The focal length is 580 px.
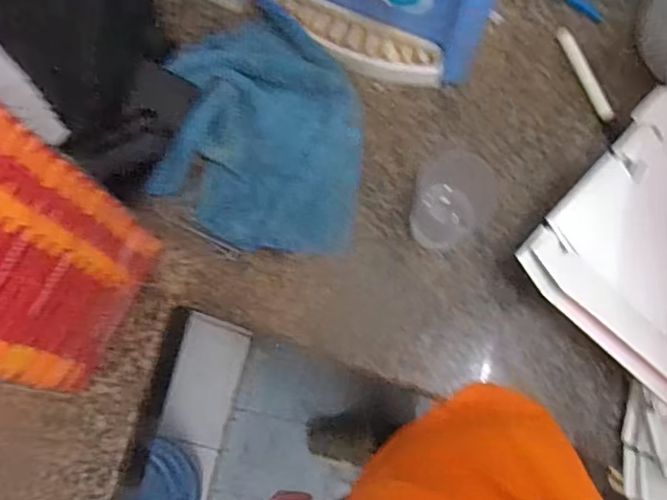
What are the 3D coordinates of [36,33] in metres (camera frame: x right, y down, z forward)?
(-0.298, -0.218, 0.649)

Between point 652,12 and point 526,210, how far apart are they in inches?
11.35

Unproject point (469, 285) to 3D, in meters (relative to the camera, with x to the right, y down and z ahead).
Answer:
(0.158, 0.042, 0.654)

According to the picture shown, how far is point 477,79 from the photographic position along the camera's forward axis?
0.71 m

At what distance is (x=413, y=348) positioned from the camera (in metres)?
0.65

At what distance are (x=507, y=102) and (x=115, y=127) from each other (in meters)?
0.46

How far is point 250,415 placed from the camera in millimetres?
1448

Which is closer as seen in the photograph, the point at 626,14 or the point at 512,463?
the point at 512,463

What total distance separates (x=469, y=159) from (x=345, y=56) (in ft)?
0.62

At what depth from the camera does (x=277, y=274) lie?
0.67 m

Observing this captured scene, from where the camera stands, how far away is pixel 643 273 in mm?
607

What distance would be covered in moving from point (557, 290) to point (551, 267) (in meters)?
0.03

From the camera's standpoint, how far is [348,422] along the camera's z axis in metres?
1.38

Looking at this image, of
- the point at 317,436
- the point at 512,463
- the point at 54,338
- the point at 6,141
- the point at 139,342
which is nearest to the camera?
the point at 6,141

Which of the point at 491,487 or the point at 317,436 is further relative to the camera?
the point at 317,436

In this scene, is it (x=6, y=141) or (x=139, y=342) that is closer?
(x=6, y=141)

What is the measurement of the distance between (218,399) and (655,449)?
3.446ft

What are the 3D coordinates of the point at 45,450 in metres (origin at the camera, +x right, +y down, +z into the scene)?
(-0.293, 0.209, 0.626)

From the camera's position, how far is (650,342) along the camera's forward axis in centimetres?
58.2

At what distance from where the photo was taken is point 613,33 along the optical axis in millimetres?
710

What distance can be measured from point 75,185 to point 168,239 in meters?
0.19

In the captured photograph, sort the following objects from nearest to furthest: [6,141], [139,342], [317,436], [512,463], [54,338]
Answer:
1. [6,141]
2. [512,463]
3. [54,338]
4. [139,342]
5. [317,436]

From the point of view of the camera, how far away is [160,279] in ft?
2.16
